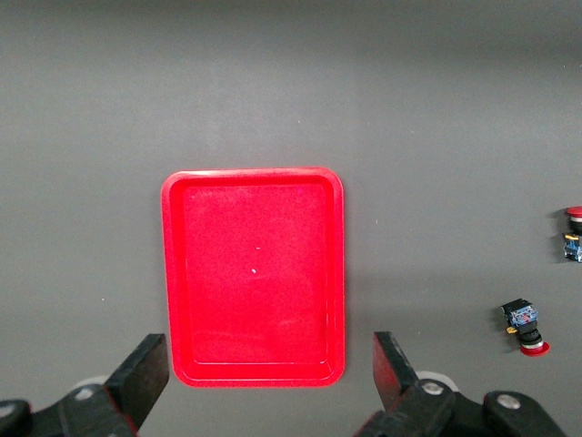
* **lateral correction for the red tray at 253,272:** Left.
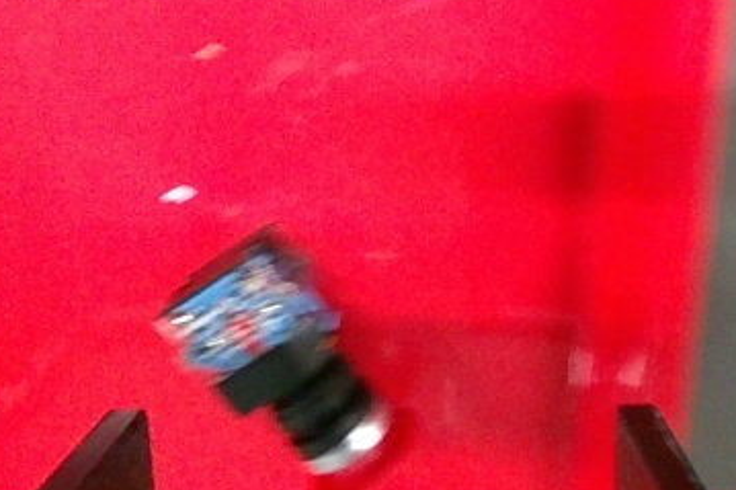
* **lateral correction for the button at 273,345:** Left.
